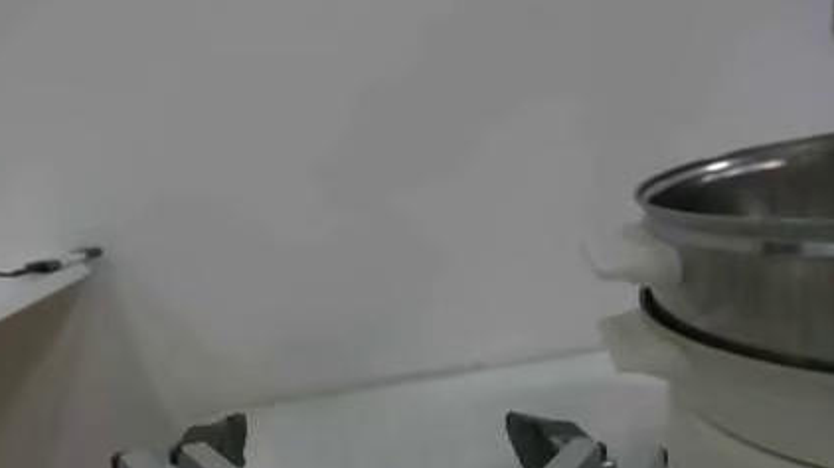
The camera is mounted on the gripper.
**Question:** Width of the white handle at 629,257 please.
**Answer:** 50 mm

